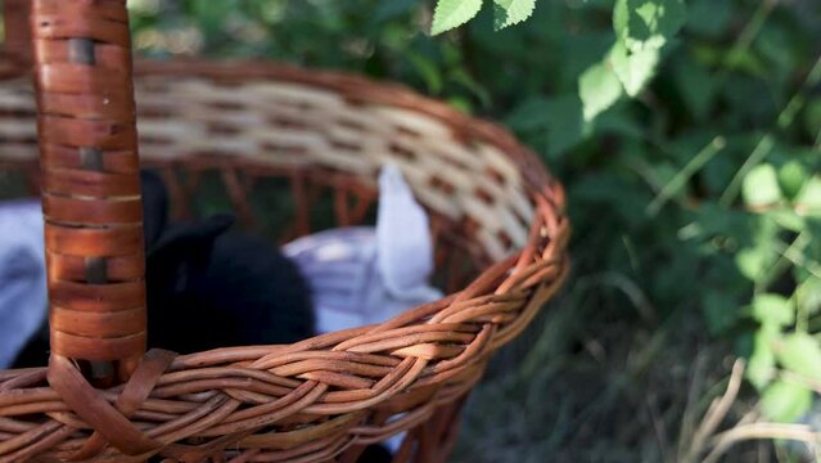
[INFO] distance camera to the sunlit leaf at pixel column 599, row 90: 69.6 cm
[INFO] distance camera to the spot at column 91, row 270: 52.9 cm
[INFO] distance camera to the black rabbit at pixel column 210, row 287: 68.9 cm
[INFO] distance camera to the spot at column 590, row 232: 95.3 cm
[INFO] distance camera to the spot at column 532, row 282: 61.5 cm
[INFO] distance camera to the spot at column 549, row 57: 92.1 cm
